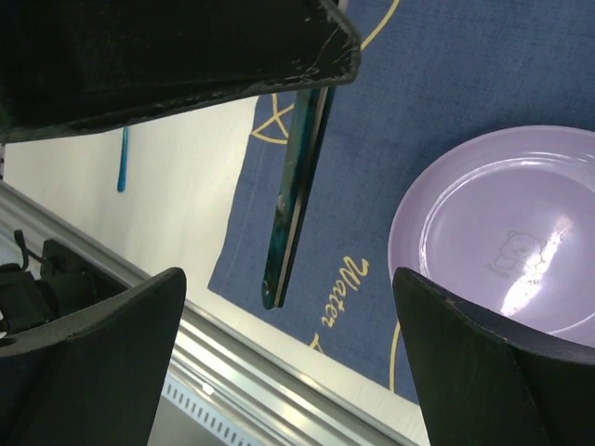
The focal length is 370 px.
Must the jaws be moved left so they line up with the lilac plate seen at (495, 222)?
No.
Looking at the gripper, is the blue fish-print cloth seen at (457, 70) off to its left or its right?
Right.
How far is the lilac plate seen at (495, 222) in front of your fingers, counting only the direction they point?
10.9 cm.
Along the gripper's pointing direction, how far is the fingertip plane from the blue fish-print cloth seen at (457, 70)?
20.0 cm.
